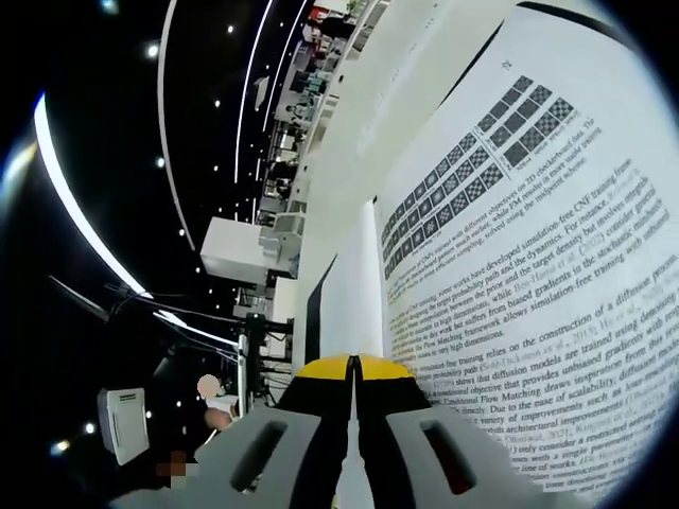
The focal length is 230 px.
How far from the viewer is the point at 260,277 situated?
14.490ft

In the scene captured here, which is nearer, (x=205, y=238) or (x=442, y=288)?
(x=442, y=288)

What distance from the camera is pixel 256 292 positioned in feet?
16.236

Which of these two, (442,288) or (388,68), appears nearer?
(442,288)

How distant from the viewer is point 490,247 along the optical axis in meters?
0.065

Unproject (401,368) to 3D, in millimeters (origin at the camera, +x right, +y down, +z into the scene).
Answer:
(24, 50, 92)

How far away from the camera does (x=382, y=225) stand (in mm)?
148

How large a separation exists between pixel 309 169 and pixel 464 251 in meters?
2.544

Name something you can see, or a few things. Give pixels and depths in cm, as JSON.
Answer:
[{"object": "printed page", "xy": [509, 266], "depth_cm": 5.7}]

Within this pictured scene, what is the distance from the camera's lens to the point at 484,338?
6.0cm

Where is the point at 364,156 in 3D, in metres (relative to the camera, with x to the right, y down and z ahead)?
(0.020, -0.126, 0.254)

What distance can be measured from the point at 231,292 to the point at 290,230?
2909mm

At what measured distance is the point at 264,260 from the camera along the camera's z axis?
162.82 inches

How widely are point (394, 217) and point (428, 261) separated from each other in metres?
0.046

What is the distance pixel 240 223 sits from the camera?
4.373 meters

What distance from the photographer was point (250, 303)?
5262 millimetres

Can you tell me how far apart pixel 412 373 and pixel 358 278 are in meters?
0.098

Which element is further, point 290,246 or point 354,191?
point 290,246
